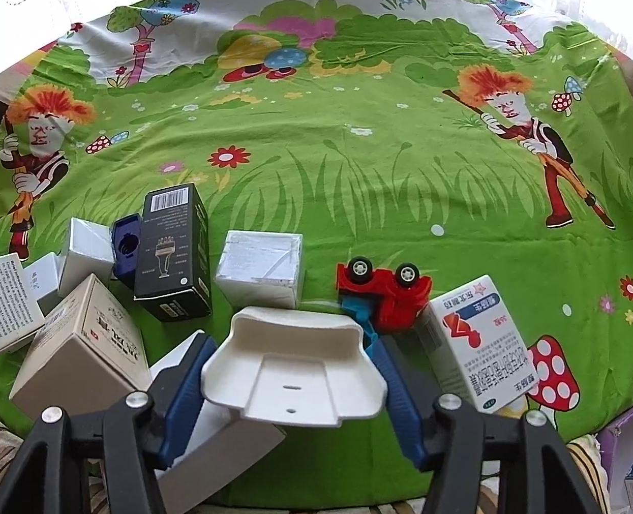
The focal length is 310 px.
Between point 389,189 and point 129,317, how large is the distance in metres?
0.21

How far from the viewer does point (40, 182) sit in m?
0.26

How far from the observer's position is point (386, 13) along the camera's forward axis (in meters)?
0.36

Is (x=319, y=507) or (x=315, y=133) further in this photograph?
(x=315, y=133)

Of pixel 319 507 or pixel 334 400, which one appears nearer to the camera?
pixel 334 400

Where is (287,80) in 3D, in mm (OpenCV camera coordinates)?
(-34, -222, 347)

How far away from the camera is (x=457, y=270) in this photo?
201mm

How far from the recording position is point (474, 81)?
0.33 meters

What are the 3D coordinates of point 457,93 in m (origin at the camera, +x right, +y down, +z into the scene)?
(0.177, -0.199, 0.319)

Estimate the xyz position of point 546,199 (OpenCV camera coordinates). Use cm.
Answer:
(21.9, -5.4, 23.4)

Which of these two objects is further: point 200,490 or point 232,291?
point 232,291

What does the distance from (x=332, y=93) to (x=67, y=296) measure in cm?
32.5

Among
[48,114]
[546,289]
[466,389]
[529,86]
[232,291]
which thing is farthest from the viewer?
[529,86]

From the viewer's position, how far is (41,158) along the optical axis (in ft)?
0.86

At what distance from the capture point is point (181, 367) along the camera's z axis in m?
0.09

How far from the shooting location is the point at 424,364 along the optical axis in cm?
17.0

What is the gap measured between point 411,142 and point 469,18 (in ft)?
1.07

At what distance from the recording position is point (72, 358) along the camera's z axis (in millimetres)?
84

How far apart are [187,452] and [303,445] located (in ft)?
0.24

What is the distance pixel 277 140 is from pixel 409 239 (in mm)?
154

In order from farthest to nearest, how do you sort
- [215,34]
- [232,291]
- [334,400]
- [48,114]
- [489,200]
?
[215,34], [48,114], [489,200], [232,291], [334,400]

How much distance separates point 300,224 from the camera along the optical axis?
22.6 cm

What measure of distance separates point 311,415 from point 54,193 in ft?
1.12
